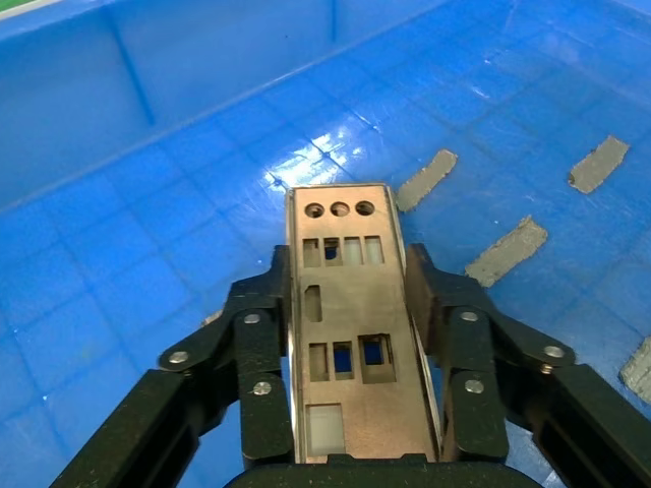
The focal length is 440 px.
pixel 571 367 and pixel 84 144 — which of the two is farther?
pixel 84 144

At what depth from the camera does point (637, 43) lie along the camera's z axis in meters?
0.28

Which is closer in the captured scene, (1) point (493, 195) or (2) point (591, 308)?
(2) point (591, 308)

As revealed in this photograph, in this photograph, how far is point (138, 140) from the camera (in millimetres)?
209

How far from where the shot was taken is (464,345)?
0.10 meters

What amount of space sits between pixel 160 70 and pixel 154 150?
3.7cm

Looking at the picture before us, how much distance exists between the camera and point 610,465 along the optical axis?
3.14 inches

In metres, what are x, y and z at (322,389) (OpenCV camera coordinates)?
(-0.001, 0.046, 0.139)

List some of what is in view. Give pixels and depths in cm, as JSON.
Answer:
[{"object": "plate", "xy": [345, 337], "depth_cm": 15.0}]

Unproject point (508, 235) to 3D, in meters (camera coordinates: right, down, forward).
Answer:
(0.077, -0.004, 0.189)

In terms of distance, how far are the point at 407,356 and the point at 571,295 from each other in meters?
0.08

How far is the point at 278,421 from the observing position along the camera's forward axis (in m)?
0.08

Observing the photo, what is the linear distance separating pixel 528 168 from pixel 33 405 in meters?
0.23

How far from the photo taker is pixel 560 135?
0.23 m

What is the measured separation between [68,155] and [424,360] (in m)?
0.17

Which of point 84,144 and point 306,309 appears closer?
point 306,309

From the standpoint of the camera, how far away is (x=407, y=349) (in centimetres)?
14.7

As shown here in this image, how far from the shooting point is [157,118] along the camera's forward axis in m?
0.21
